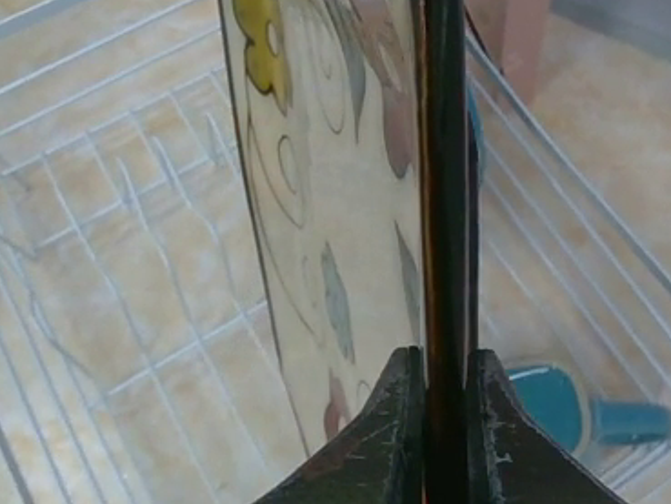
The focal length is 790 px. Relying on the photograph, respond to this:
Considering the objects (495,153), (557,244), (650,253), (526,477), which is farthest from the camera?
(495,153)

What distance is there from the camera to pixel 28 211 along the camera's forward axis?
561mm

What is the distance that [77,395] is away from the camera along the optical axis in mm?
505

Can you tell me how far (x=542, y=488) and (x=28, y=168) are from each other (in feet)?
1.80

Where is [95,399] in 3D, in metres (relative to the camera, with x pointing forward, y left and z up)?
(0.502, 0.141, -0.089)

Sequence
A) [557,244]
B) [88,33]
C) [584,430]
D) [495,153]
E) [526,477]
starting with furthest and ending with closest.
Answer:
[88,33], [495,153], [557,244], [584,430], [526,477]

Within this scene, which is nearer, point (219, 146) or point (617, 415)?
point (617, 415)

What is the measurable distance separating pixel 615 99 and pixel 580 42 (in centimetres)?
5.4

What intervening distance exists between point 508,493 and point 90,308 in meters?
0.48

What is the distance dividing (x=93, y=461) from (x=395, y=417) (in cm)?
42.0

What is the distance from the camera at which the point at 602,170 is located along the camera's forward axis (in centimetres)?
51.4

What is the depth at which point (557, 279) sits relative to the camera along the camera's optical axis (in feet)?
1.60

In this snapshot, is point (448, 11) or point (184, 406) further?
point (184, 406)

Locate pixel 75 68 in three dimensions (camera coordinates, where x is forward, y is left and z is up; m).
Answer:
(0.605, 0.182, 0.132)

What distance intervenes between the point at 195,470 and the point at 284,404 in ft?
0.20

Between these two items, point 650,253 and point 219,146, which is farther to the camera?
point 219,146

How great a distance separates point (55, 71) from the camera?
0.61 metres

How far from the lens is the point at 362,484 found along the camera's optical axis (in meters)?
0.09

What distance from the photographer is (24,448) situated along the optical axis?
49.6 cm

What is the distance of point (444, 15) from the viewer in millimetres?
93

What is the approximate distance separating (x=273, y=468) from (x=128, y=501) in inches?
3.29

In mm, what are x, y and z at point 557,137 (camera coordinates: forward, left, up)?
(529, -154, 80)

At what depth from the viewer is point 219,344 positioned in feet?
1.65
